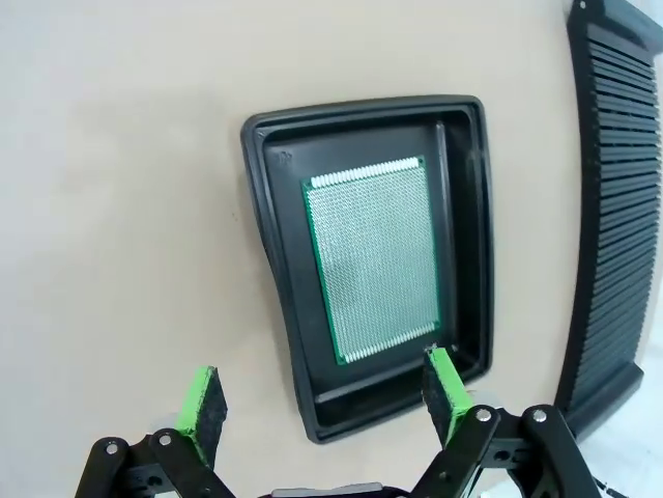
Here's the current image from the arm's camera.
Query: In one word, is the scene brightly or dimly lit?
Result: Brightly
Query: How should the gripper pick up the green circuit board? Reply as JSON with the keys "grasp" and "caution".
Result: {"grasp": "hold it by its opposite edges", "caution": "grip gently and avoid bending it or scraping its face"}
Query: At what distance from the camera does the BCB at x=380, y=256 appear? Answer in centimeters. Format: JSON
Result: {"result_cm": 22.6}
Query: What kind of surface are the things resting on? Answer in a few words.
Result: A plain, pale beige surface
